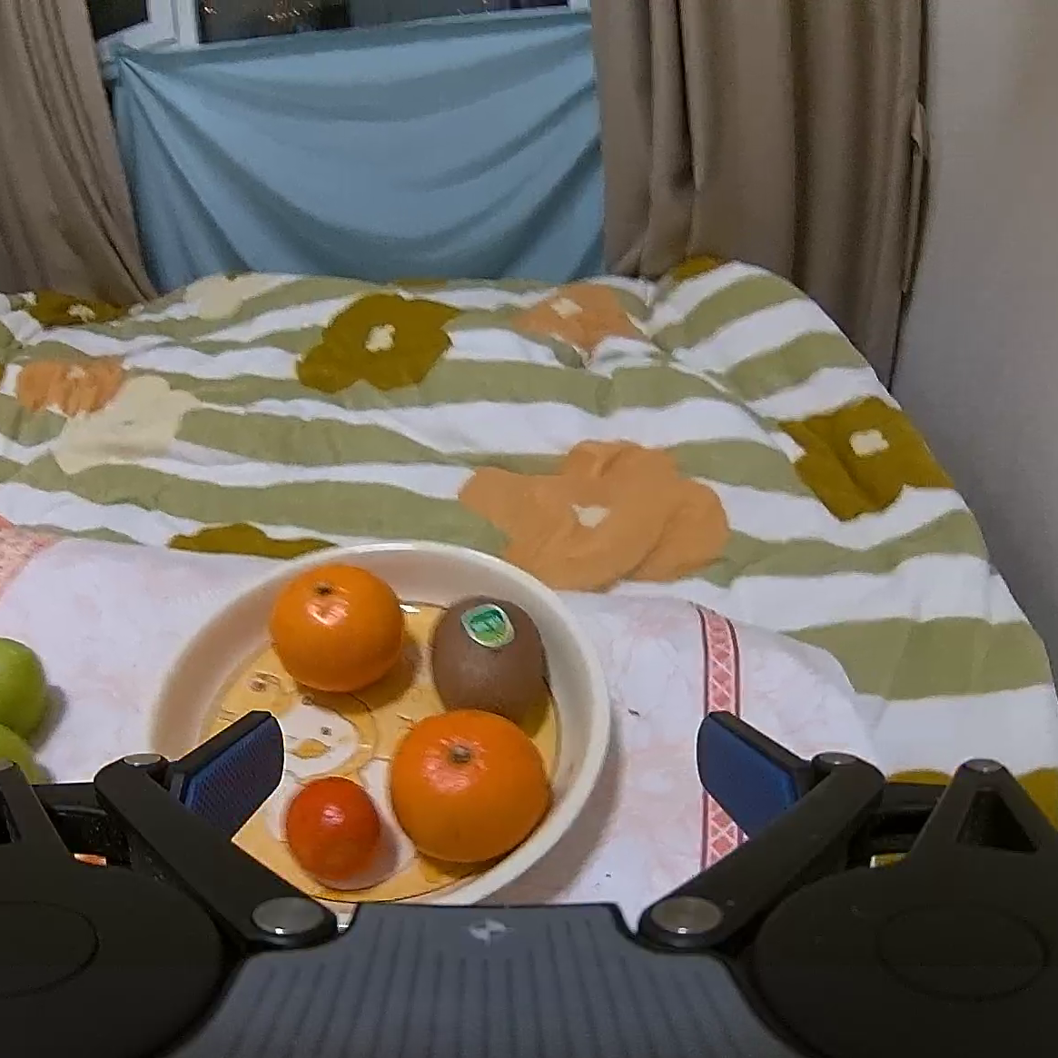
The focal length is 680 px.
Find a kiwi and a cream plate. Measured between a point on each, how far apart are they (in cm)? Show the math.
Kiwi: at (489, 657), depth ≈ 27.7 cm
Cream plate: at (588, 689), depth ≈ 27.3 cm
Offset across the image ≈ 4.2 cm
Depth offset = 27.7 - 27.3 = 0.4 cm
Straight-line distance = √(offset across the image² + depth offset²) = √(4.2² + 0.4²) = 4.2 cm
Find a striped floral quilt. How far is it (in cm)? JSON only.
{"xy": [438, 436], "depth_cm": 82.1}
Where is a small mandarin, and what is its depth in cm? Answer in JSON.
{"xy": [331, 832], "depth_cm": 22.4}
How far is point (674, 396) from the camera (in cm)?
79.2
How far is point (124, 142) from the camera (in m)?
1.281
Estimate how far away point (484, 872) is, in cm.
23.0
